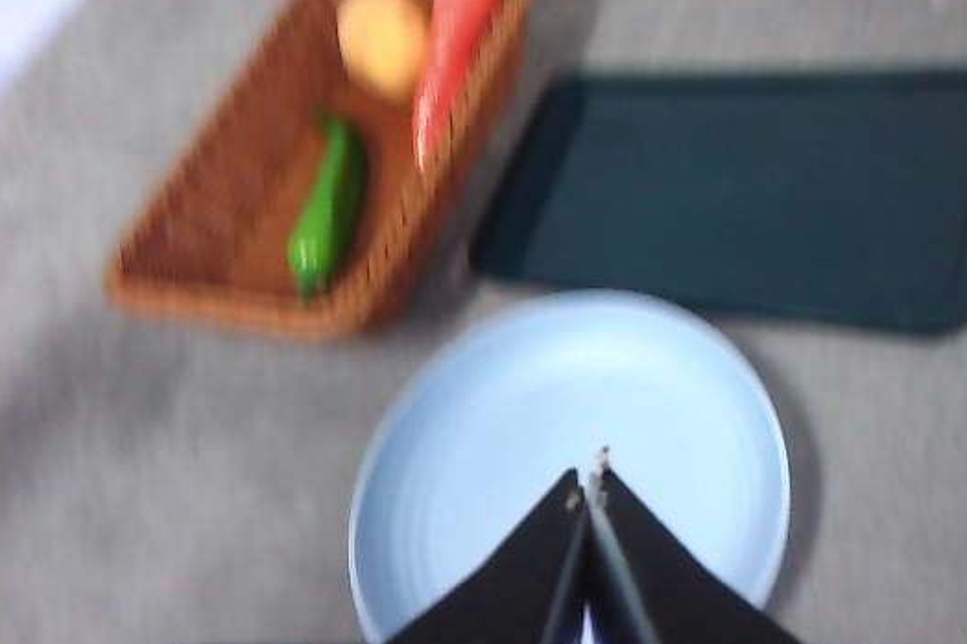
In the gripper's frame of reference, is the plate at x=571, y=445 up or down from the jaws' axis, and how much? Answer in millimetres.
Down by 123 mm.

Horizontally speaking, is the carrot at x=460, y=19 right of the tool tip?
No.

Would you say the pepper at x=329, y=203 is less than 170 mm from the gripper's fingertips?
No.

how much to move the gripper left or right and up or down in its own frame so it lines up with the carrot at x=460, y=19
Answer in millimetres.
Left by 75 mm and up by 65 mm.

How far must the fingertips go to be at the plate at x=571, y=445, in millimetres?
274 mm.

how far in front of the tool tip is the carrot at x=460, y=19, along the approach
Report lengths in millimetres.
416 mm.

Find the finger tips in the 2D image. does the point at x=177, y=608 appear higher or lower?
Lower.

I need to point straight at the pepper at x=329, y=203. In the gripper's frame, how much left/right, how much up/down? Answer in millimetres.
Left by 151 mm and down by 35 mm.

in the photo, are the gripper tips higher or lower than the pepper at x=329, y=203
Lower.

